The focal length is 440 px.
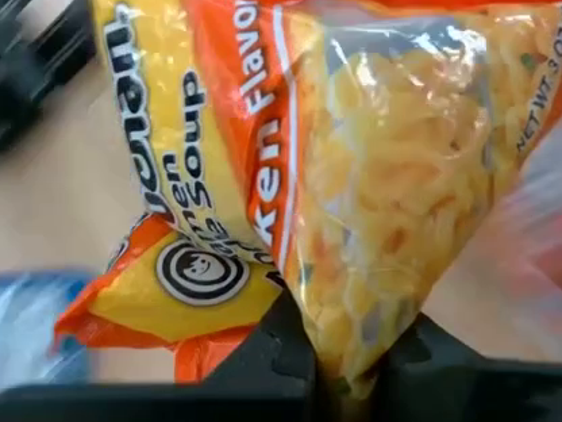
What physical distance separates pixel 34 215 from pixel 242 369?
0.450m

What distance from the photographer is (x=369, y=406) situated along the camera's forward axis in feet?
0.231

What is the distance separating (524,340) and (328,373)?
0.213 meters

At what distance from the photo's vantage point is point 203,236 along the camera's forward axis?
103 mm

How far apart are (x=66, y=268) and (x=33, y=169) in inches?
5.50

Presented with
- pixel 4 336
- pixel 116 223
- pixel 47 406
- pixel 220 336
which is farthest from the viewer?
pixel 116 223

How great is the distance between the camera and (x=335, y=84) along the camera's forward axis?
0.240 feet

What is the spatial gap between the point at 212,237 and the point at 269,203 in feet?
0.084

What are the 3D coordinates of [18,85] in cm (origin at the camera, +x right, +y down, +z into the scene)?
(-28.1, -13.4, 46.7)

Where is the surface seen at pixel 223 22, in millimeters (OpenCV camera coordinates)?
(-11, -36, 84)

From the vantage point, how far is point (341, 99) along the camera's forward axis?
72 millimetres

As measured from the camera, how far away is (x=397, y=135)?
0.229 feet

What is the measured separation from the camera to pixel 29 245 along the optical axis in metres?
0.425

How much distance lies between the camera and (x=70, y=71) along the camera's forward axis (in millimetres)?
493

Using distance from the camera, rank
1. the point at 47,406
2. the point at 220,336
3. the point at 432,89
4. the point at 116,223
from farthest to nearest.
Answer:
the point at 116,223
the point at 220,336
the point at 432,89
the point at 47,406

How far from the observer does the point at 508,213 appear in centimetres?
26.2

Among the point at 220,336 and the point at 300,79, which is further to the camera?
the point at 220,336

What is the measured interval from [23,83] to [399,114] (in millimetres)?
512

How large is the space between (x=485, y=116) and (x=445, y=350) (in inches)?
1.50

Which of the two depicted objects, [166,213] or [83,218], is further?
[83,218]

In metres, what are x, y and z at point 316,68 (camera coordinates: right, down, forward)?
(0.006, -0.024, 0.075)

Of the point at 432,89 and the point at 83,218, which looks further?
the point at 83,218

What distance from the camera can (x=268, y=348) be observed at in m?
0.066
